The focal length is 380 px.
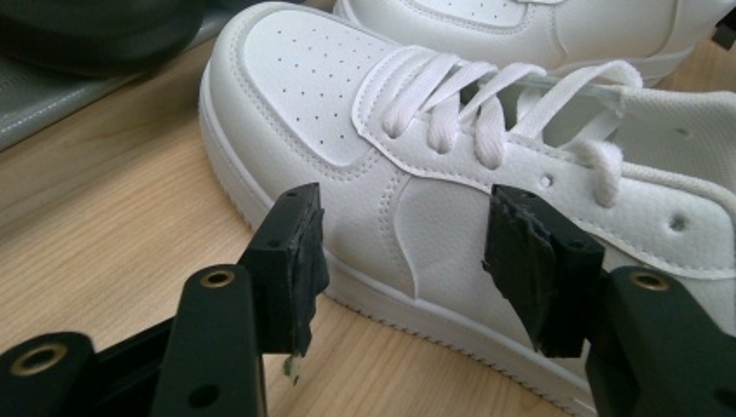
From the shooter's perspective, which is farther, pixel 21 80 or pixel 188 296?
pixel 21 80

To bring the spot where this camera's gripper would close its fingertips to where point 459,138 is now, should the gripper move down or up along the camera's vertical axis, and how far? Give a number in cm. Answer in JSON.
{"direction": "up", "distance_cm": 2.4}

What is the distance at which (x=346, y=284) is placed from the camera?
0.482ft

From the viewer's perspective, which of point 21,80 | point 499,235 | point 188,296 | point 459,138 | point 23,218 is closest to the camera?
point 188,296

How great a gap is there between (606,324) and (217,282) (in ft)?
0.24

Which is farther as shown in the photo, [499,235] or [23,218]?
[23,218]

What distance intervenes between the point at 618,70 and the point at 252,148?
5.03 inches

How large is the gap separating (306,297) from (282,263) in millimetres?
15

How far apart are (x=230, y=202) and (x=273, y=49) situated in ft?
0.23

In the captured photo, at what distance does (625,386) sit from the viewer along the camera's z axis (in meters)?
0.06

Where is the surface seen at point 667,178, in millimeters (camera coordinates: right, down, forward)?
(77, -8, 97)

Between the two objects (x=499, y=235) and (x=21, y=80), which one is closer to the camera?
(x=499, y=235)

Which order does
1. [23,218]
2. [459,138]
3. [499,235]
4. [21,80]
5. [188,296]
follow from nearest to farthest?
[188,296]
[499,235]
[459,138]
[23,218]
[21,80]

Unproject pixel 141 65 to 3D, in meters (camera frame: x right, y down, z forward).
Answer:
(-0.100, -0.063, 0.165)

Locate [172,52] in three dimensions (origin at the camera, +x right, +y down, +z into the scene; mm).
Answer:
(-90, -72, 173)

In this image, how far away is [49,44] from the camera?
151 mm

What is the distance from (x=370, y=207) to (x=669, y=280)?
82mm

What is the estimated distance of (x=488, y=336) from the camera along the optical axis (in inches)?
5.39

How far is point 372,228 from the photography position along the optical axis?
5.10 inches

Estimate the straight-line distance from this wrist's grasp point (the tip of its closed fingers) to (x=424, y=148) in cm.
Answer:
2.4

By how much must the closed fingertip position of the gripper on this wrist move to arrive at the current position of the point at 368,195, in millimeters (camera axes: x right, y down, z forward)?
(-10, -6, 16)

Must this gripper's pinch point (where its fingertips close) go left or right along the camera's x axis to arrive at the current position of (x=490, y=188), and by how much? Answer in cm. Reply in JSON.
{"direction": "right", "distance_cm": 2.7}

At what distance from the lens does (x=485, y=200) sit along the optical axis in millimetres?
117

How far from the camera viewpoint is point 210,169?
176mm

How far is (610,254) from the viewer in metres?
0.10

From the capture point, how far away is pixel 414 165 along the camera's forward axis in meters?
0.12

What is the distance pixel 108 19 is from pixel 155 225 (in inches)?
3.51
